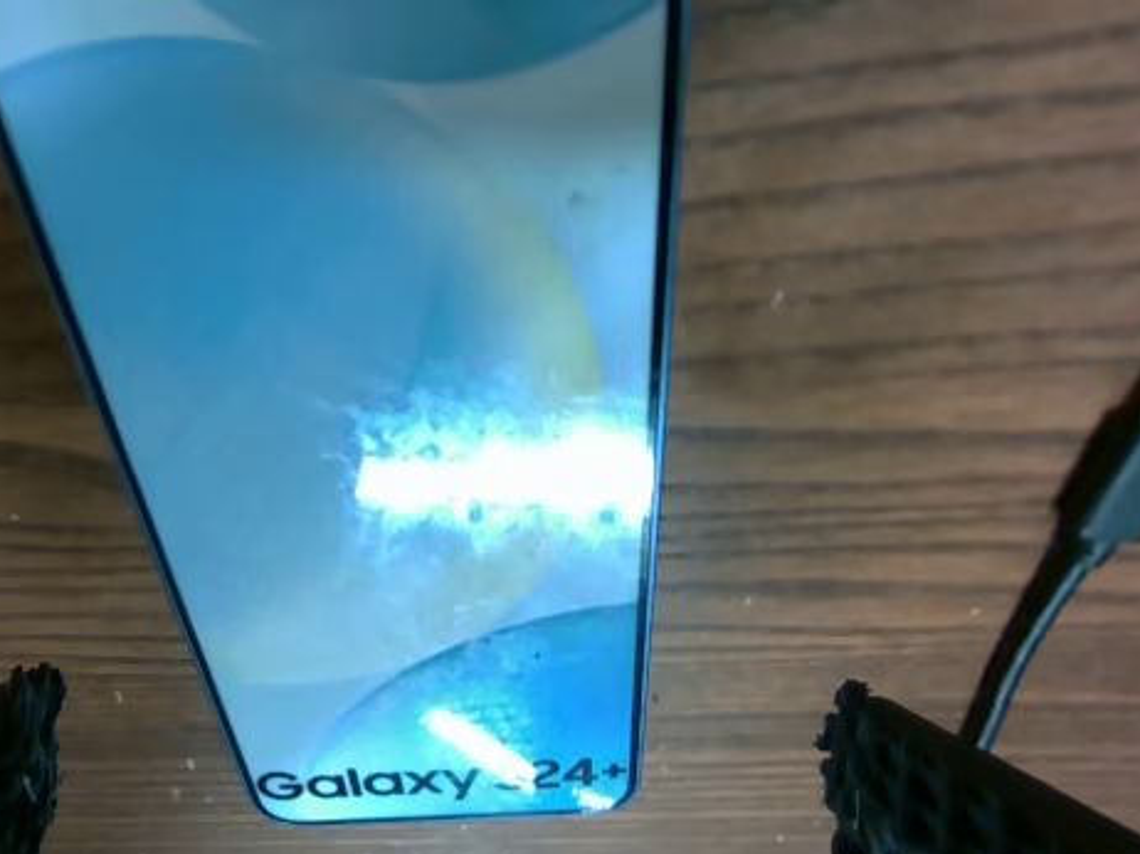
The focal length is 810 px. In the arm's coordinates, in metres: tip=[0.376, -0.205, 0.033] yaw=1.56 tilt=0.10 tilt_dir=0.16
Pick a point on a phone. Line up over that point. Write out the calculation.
Phone: at (346, 186)
Going straight down, the gripper lands at: (447, 576)
Error right in the image ≈ -0.011 m
Error up in the image ≈ 0.057 m
Image right, in the arm's axes = (cos(yaw), sin(yaw)) = (cos(1.56), sin(1.56)) = (0.011, 1.000)
Image up, in the arm's axes = (-sin(yaw), cos(yaw)) = (-1.000, 0.011)
Move = error right * image right + error up * image up = -0.011 * (0.011, 1.000) + 0.057 * (-1.000, 0.011) = (-0.057, -0.010) m
New position = tip + move = (0.376, -0.205) + (-0.057, -0.010) = (0.319, -0.215) m
Distance to move = sqrt((-0.057)^2 + (-0.010)^2) = 0.058 m
Already lined up (within 0.02 m)? 0.058 >= 0.02, so no
